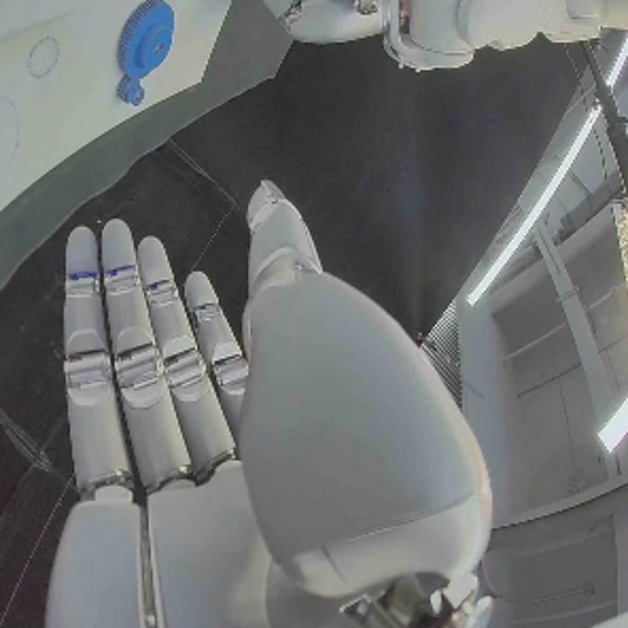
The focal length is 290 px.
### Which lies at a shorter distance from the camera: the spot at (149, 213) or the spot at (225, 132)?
Closer: the spot at (149, 213)

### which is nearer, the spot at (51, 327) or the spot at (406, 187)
The spot at (51, 327), I think.

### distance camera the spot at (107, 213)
The camera is 68.7 cm from the spot at (107, 213).

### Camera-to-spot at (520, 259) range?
I'd say 257.6 cm.

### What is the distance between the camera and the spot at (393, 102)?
Around 87.9 cm.

